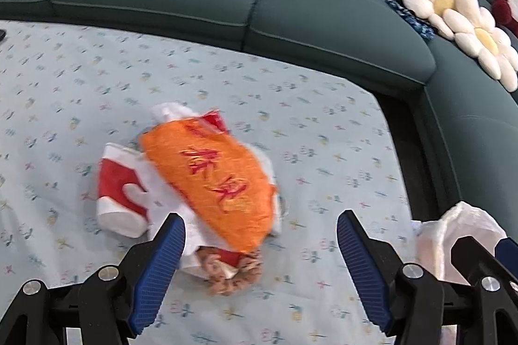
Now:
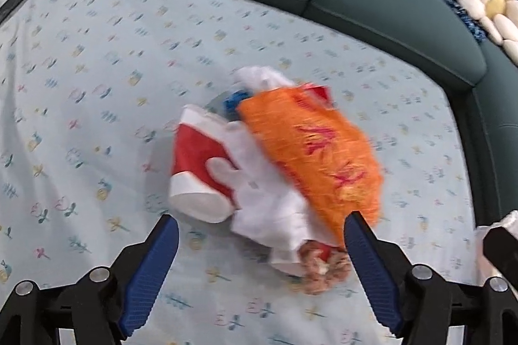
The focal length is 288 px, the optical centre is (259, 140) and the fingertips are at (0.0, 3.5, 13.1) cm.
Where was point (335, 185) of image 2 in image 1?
[218, 198]
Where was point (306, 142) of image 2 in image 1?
[190, 164]
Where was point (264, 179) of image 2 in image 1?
[165, 198]
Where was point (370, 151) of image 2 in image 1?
[258, 166]
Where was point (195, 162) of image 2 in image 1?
[114, 188]
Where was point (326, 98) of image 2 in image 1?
[215, 124]
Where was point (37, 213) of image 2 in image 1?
[5, 238]
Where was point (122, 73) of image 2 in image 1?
[64, 120]
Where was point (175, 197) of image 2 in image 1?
[101, 218]
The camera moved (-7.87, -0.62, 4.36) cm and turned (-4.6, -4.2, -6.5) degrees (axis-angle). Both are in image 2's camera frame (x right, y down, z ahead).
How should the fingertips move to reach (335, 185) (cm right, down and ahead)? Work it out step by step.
Match in image 1: (218, 198)
Lens distortion: small
Without the rotation = (218, 198) rotated by (4.6, 4.2, 6.5) degrees = (235, 170)
Shift in x = 235 - 335 = -100 px
Pixels from centre = 235 - 259 = -24 px
Depth = (focal length × move right - pixels from centre × move ahead) / shift = (288 × (-7.87) - (-24) × 4.36) / (-100) = (-2266.56 - (-104.64)) / (-100) = -2161.92 / (-100) = 21.6 cm
Right of the camera ≈ 5.9 cm
Down from the camera ≈ 3.5 cm
From the fingertips = (right, down, depth) - fingertips = (5.9, 3.5, 21.6) - (0.0, 3.5, 13.1) = (5.9, 0.0, 8.5) cm
Between the fingers? no
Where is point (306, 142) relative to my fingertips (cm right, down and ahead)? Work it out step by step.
Match in image 1: (190, 164)
Lens distortion: small
Without the rotation = (190, 164) rotated by (4.6, 4.2, 6.5) degrees = (211, 134)
Shift in x = 211 - 306 = -95 px
Pixels from centre = 211 - 259 = -48 px
Depth = (focal length × move right - pixels from centre × move ahead) / shift = (288 × (-7.87) - (-48) × 4.36) / (-95) = (-2266.56 - (-209.28)) / (-95) = -2057.28 / (-95) = 21.7 cm
Right of the camera = (x - centre x) × depth / focal length = (306 - 259) × 21.7 / 288 = 3.5 cm
Down from the camera = (y - centre y) × depth / focal length = (142 - 140) × 21.7 / 288 = 0.2 cm
From the fingertips = (right, down, depth) - fingertips = (3.5, 0.2, 21.7) - (0.0, 3.5, 13.1) = (3.5, -3.3, 8.6) cm
Between the fingers? no
